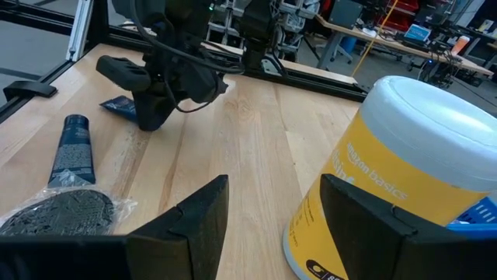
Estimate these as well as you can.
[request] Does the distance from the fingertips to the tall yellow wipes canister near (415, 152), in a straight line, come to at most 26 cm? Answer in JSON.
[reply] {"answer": true}
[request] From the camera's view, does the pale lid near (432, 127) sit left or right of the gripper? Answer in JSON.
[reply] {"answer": "right"}
